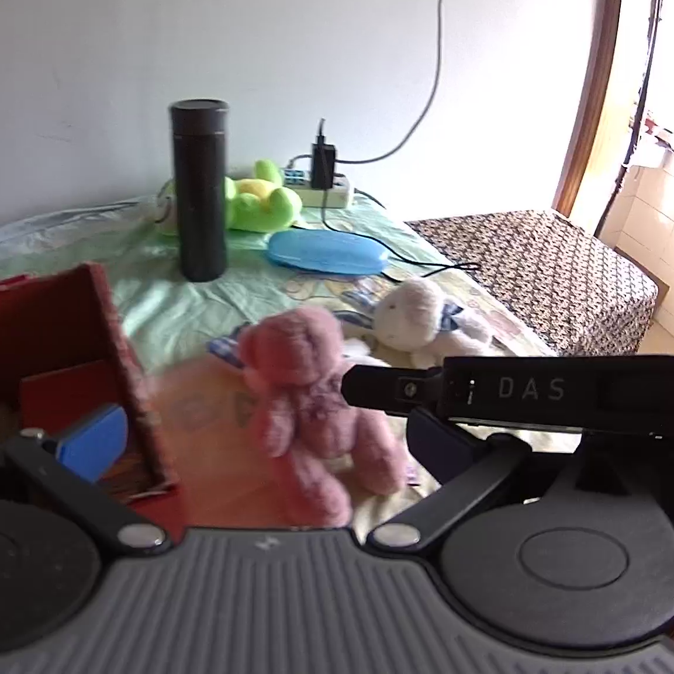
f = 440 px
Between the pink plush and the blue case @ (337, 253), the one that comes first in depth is the pink plush.
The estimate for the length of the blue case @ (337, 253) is 156mm.
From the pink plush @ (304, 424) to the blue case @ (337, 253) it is 304mm.
